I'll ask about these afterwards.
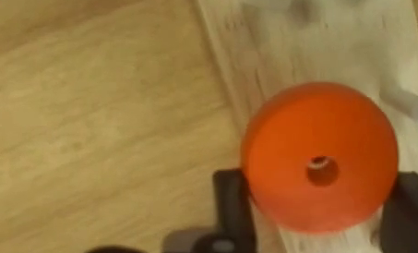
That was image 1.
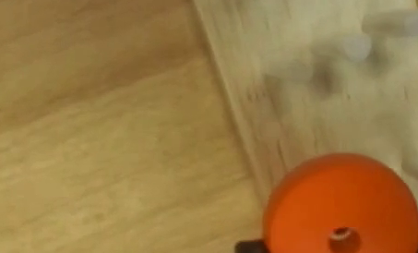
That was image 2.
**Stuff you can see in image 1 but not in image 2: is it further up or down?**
down

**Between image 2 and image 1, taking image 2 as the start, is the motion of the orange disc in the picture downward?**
no

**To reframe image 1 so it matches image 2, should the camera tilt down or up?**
up

